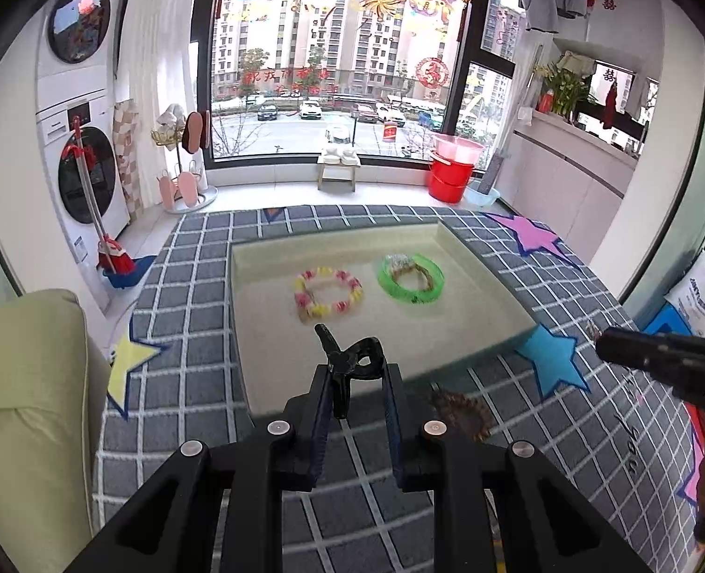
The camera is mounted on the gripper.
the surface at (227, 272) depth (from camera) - 0.3 m
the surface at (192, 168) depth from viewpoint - 1.5 m
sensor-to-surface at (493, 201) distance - 2.0 m
